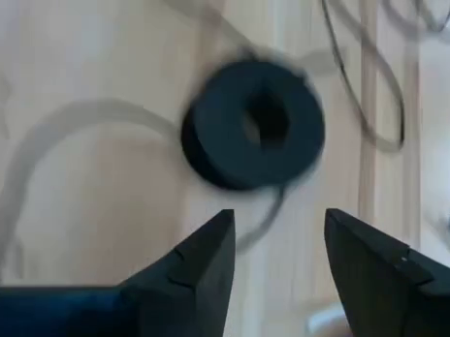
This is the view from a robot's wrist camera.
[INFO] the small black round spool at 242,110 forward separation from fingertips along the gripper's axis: 5.4cm
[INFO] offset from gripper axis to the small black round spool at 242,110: 1.5cm to the left, 3.0cm up
